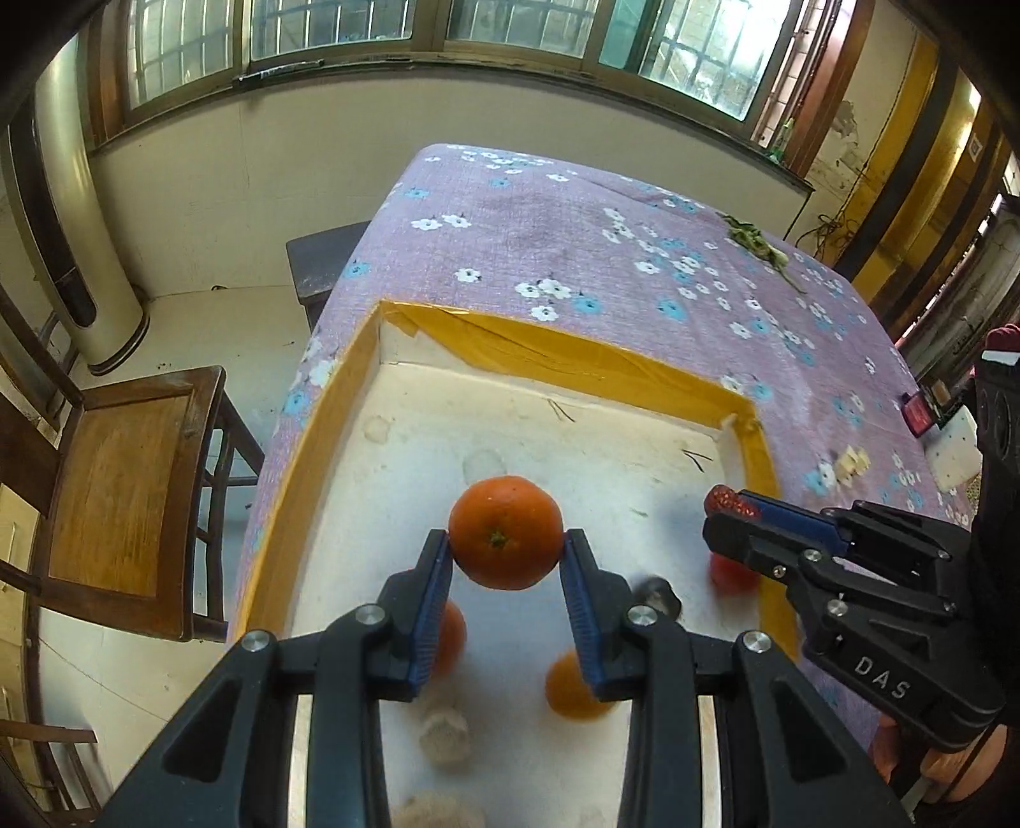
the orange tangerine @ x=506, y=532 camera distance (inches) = 4
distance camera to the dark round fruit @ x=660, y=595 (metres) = 0.15
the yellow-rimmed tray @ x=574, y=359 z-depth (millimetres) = 206
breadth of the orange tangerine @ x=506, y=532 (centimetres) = 3
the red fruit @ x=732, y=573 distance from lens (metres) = 0.17
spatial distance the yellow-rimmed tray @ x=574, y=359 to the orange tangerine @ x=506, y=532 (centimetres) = 13
